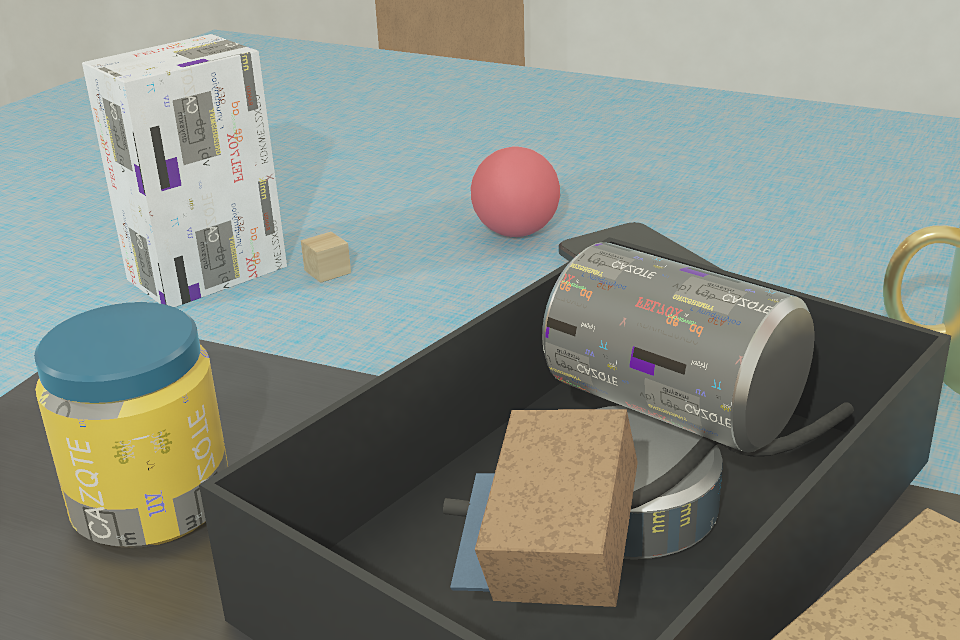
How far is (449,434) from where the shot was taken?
1.935 ft

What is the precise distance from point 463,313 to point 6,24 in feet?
9.128

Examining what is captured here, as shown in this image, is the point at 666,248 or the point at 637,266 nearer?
the point at 637,266

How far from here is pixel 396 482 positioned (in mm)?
566

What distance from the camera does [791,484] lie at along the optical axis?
1.870 feet

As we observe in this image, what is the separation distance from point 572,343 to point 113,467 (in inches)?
8.66

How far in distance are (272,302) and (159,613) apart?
11.84 inches

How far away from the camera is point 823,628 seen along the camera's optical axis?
0.406 meters

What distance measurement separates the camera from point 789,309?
1.633 feet

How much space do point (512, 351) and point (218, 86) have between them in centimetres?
28.0

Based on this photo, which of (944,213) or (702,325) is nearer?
(702,325)

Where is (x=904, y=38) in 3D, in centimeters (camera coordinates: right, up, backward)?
(104.7, 69.4, -279.7)

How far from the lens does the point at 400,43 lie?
218.5 cm

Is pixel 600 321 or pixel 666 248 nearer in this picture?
pixel 600 321

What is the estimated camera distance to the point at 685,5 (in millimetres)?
2828

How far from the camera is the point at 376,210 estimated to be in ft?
2.979

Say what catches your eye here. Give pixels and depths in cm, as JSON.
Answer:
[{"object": "box", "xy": [559, 508], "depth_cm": 42.9}, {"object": "can", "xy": [679, 344], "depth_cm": 50.1}]

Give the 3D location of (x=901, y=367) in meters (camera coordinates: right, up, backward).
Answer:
(0.212, -0.024, -0.571)
